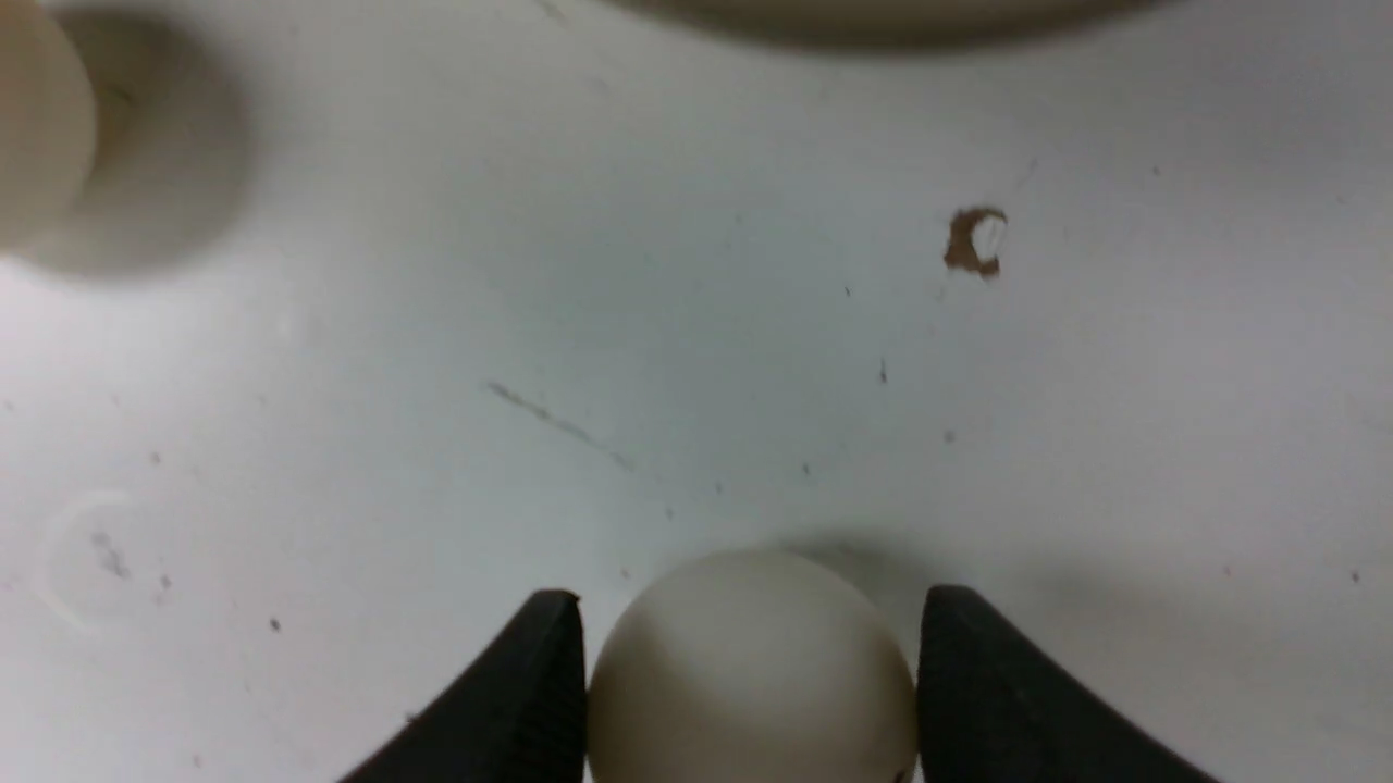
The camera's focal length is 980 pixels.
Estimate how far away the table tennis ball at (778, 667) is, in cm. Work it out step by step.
Actual size ≈ 3.6 cm
Edge pixels: (596, 667), (907, 667)
Size in the image = 907 − 596 = 311 px
Distance from the camera = focal length × actual size ÷ size in the image = 980 × 3.6 ÷ 311 = 11.3 cm
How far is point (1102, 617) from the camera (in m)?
0.142
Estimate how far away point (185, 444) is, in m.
0.135
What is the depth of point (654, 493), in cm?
13.8
